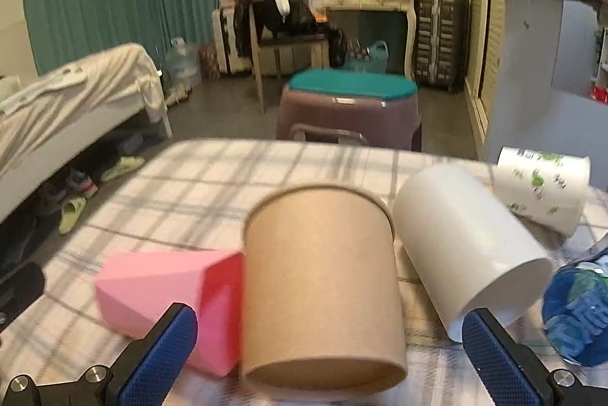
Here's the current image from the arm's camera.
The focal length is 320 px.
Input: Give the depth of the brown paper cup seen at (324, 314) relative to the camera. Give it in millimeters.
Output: around 114 millimeters
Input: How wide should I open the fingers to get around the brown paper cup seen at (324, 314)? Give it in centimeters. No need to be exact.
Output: around 7 centimeters
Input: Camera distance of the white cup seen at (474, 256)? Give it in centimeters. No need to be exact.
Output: around 15 centimeters
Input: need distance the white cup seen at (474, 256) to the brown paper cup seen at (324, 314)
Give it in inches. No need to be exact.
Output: around 3 inches
